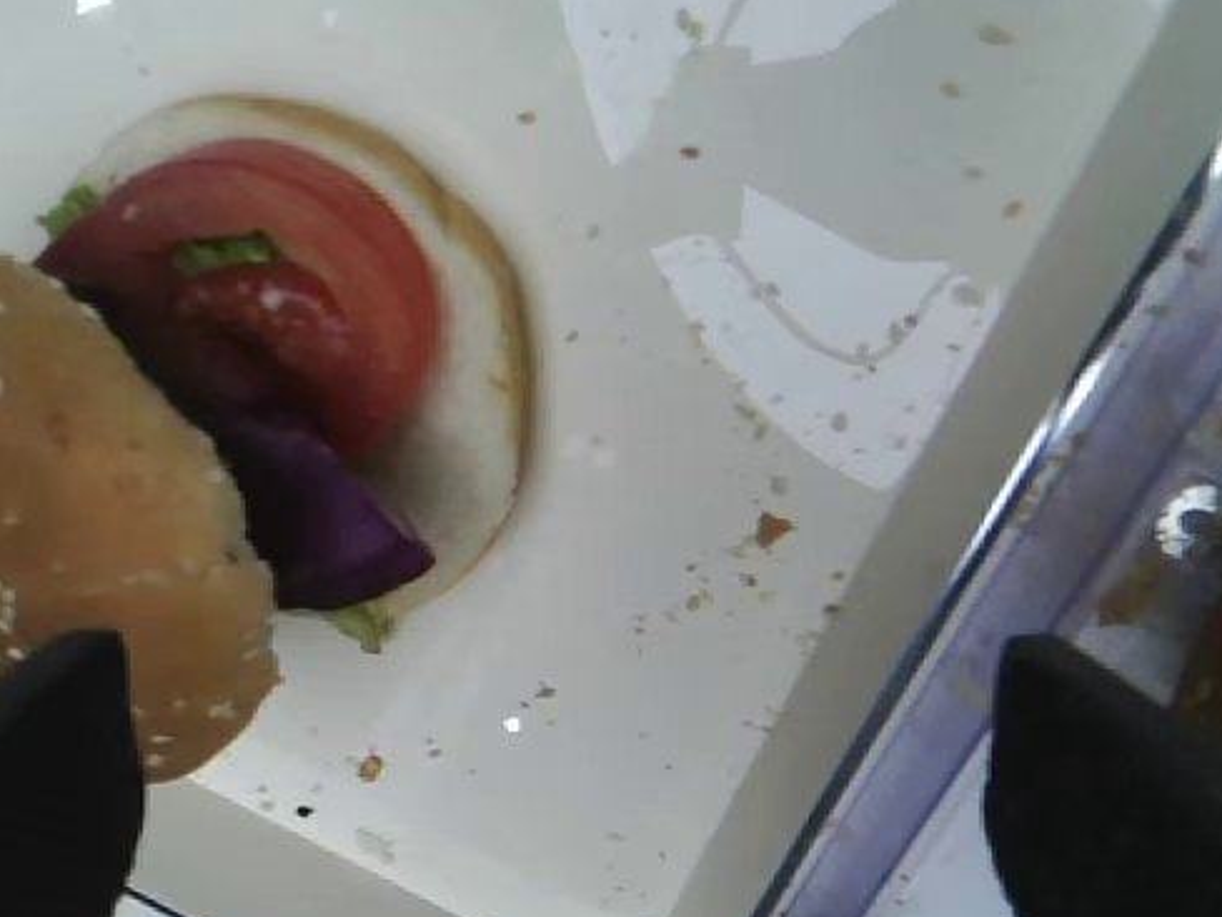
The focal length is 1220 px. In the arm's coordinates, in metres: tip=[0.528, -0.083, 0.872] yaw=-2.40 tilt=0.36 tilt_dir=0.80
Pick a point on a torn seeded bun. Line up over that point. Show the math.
Torn seeded bun: pixel (43, 502)
Spot straight below the gripper: (761, 383)
Offset right in the picture ≈ -0.080 m
Offset up in the picture ≈ 0.000 m
Picture right, in the arm's axes = (cos(yaw), sin(yaw)) = (cos(-2.40), sin(-2.40)) = (-0.737, -0.675)
Picture up, in the arm's axes = (-sin(yaw), cos(yaw)) = (0.675, -0.737)
Move = offset right × picture right + offset up × picture up = -0.080 × (-0.737, -0.675) + 0.000 × (0.675, -0.737) = (0.059, 0.054) m
Goal = tip + move = (0.528, -0.083) + (0.059, 0.054) = (0.587, -0.029) m
Distance to move = √(0.059² + 0.054²) = 0.080 m
Lined up already (within 0.02 m)? 0.080 ≥ 0.02, so no
